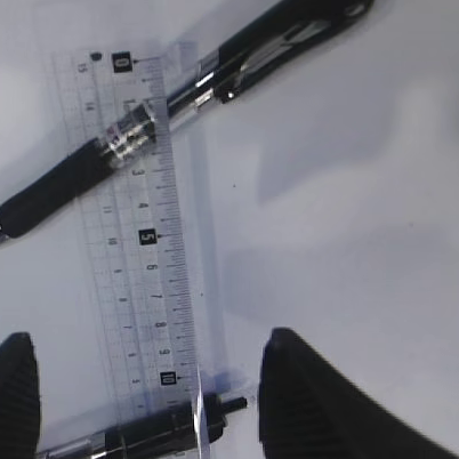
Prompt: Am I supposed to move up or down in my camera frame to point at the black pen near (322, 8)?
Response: up

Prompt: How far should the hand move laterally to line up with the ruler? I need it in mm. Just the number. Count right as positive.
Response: -3

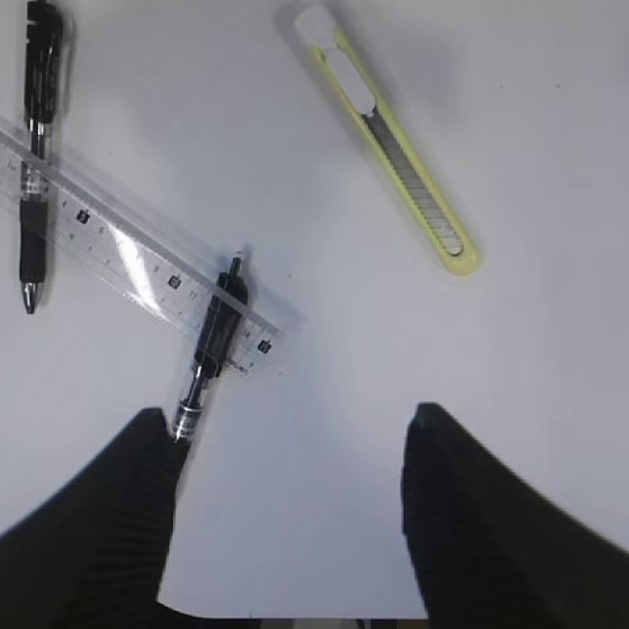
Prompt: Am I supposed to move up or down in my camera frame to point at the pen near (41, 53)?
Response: up

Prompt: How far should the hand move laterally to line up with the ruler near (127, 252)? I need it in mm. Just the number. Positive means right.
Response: -67

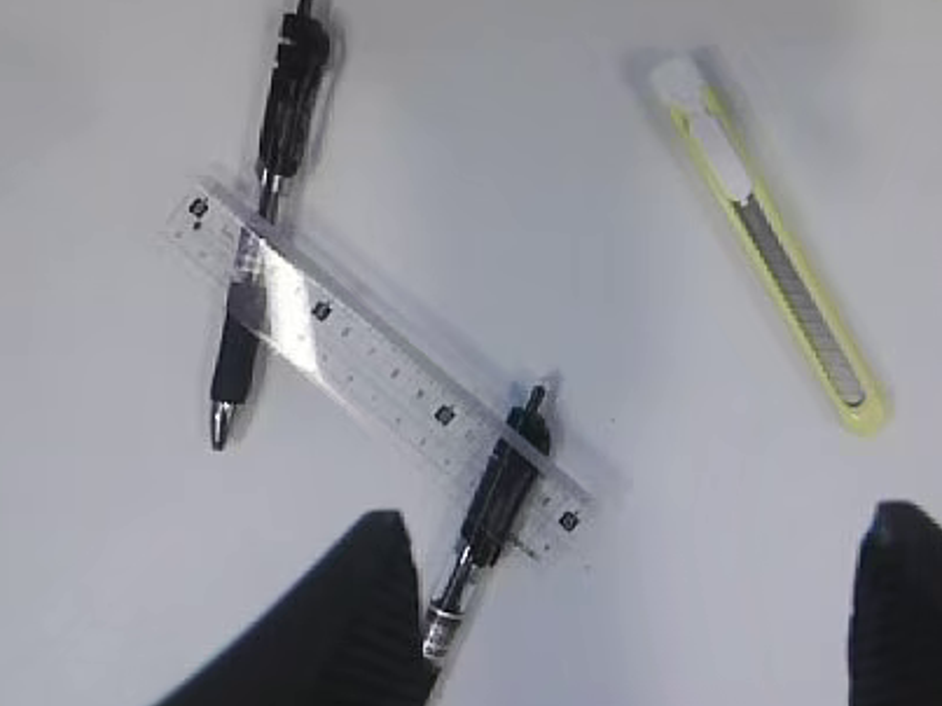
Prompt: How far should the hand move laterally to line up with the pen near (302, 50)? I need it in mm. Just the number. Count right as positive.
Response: -94

